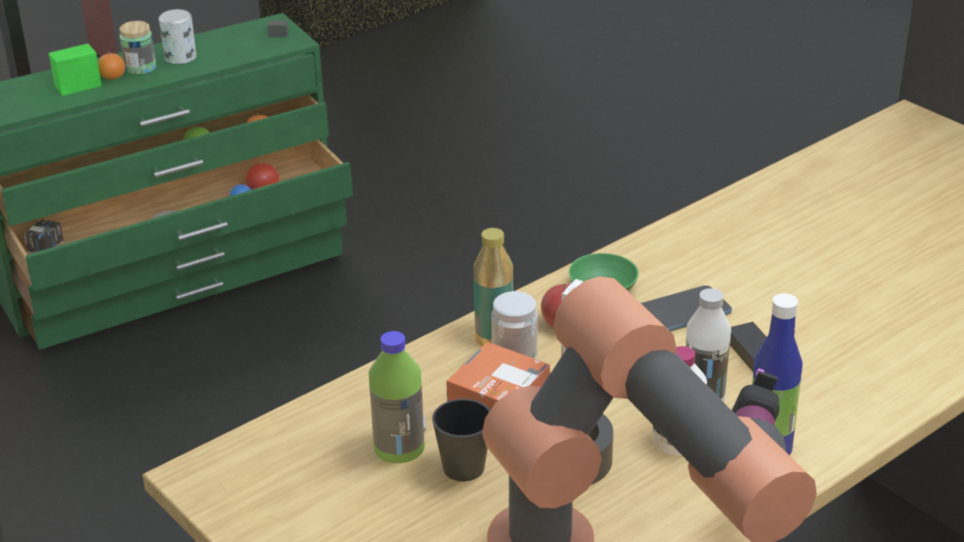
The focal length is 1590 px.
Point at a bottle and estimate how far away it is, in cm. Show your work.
Location: (396, 402)
Edges: (370, 399), (421, 395)
Span in pixels = √((421 - 370)² + (399 - 395)²) = 51 px
Actual span ≈ 6.5 cm
Distance = focal length × actual span / span in pixels = 1590 × 6.5 / 51 = 202.6 cm
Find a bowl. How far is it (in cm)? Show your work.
Location: (605, 269)
Edges: (571, 264), (638, 275)
Span in pixels = √((638 - 571)² + (275 - 264)²) = 68 px
Actual span ≈ 10.1 cm
Distance = focal length × actual span / span in pixels = 1590 × 10.1 / 68 = 236.2 cm
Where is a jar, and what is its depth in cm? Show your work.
Location: (515, 323)
Edges: (514, 291), (514, 351)
Span in pixels = 351 - 291 = 60 px
Actual span ≈ 8.1 cm
Distance = focal length × actual span / span in pixels = 1590 × 8.1 / 60 = 214.7 cm
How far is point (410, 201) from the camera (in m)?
4.237
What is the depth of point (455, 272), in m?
3.952
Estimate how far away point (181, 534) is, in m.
3.181
